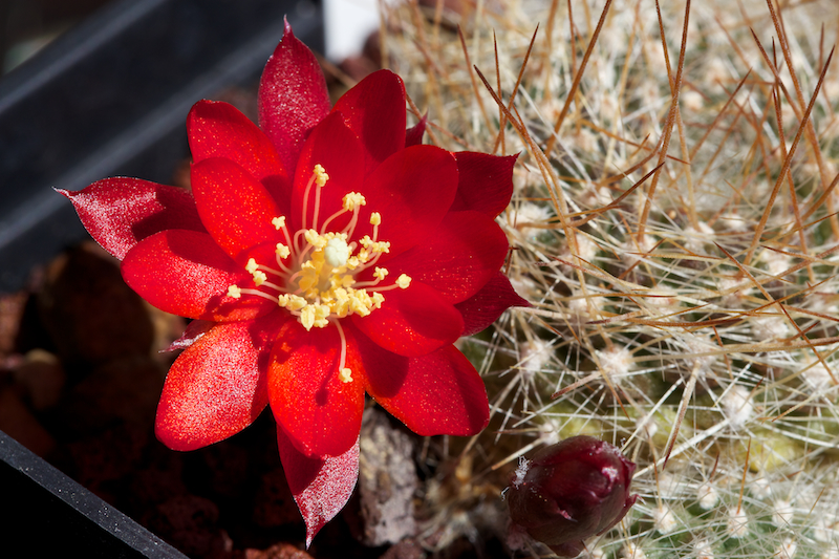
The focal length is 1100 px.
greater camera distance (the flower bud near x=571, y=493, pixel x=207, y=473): pixel x=207, y=473
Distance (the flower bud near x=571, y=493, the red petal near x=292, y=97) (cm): 3.7
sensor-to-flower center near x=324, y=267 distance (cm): 8.8
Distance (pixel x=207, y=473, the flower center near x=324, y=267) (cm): 2.6
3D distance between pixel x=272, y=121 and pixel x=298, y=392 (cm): 2.1
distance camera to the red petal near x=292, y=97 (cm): 8.6
